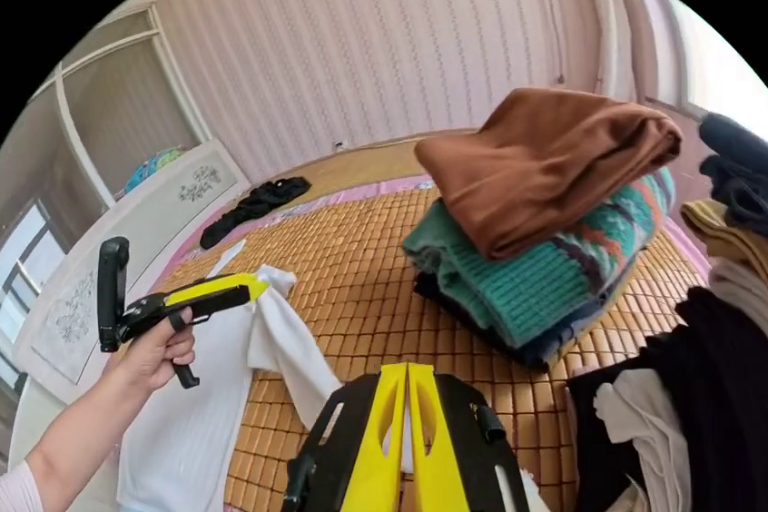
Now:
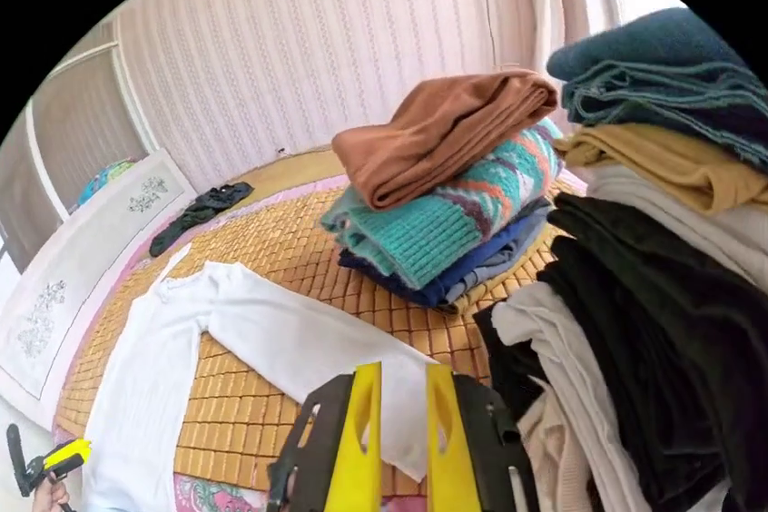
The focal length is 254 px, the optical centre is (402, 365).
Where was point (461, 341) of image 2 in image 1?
[546, 402]
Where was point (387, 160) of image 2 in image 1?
[514, 203]
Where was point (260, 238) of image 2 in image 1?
[321, 243]
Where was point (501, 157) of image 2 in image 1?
[619, 204]
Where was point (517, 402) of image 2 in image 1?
[607, 494]
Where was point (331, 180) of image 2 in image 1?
[396, 182]
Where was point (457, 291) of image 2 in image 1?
[552, 349]
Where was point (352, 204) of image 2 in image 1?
[449, 237]
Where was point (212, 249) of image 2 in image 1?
[268, 249]
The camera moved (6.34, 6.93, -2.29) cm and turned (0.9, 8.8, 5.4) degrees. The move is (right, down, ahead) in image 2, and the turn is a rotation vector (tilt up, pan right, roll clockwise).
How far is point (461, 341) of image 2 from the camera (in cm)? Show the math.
In image 1: (546, 402)
Lens distortion: too large to triangulate
Depth by eye ≈ 34.2 cm
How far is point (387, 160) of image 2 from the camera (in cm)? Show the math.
In image 1: (514, 203)
Lens distortion: too large to triangulate
Depth by eye ≈ 21.1 cm
